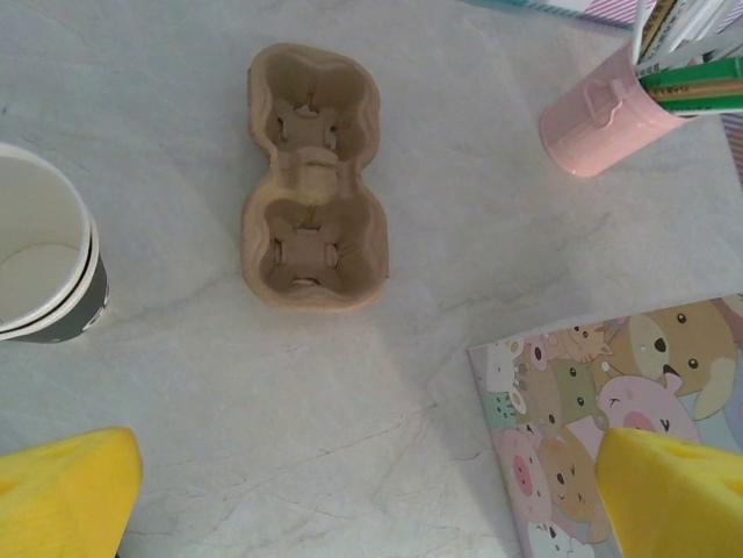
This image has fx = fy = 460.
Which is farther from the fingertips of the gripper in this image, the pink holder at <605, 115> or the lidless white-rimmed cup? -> the pink holder
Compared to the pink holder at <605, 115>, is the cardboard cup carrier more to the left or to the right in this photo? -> left
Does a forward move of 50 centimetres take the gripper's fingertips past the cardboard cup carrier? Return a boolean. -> true
